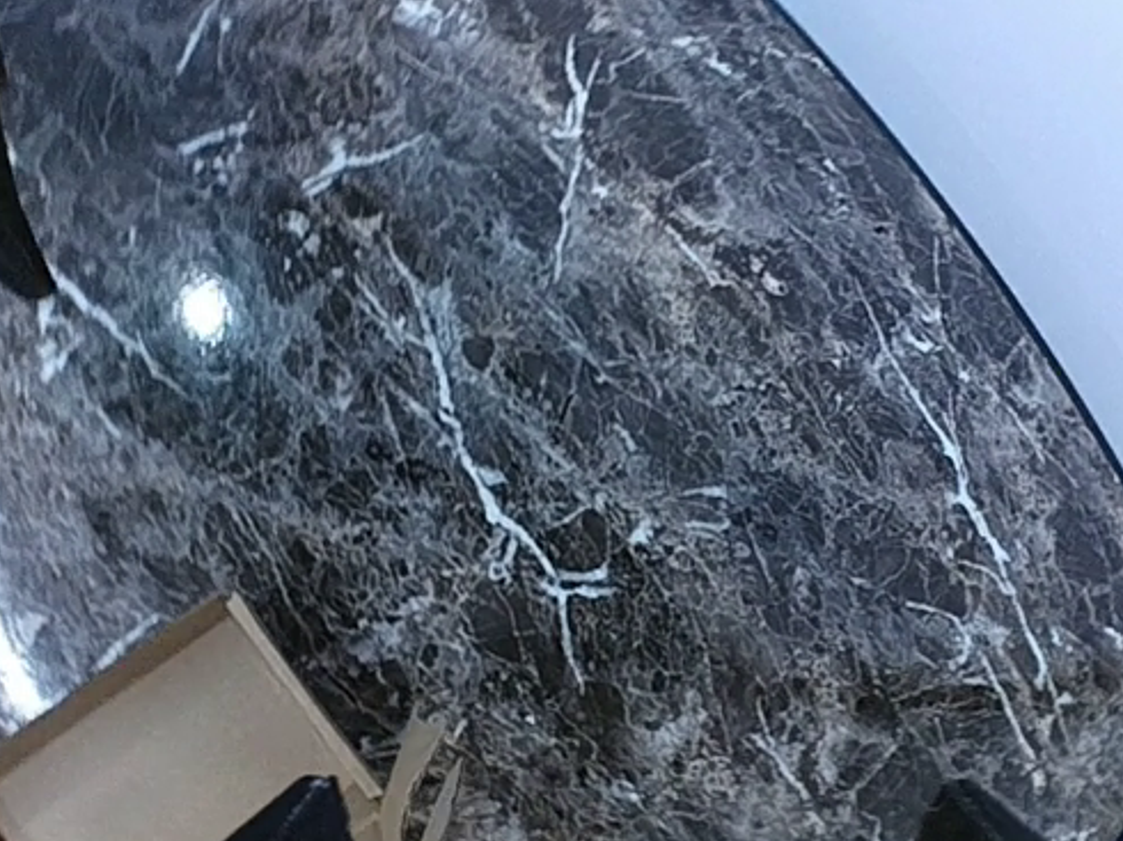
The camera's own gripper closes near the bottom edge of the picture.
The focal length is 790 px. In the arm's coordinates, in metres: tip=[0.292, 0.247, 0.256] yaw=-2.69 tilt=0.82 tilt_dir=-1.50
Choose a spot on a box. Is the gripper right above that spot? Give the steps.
Box: at (120, 787)
Where the gripper would land: (425, 717)
Offset right in the picture ≈ -0.132 m
Offset up in the picture ≈ -0.041 m
Picture right, in the arm's axes = (cos(yaw), sin(yaw)) = (cos(-2.69), sin(-2.69)) = (-0.900, -0.436)
Picture up, in the arm's axes = (-sin(yaw), cos(yaw)) = (0.436, -0.900)
Move = offset right * picture right + offset up * picture up = -0.132 * (-0.900, -0.436) + (-0.041) * (0.436, -0.900) = (0.101, 0.094) m
Goal = tip + move = (0.292, 0.247) + (0.101, 0.094) = (0.393, 0.341) m
Distance to move = sqrt(0.101^2 + 0.094^2) = 0.138 m
Lined up (within 0.02 m)? 0.138 >= 0.02, so no
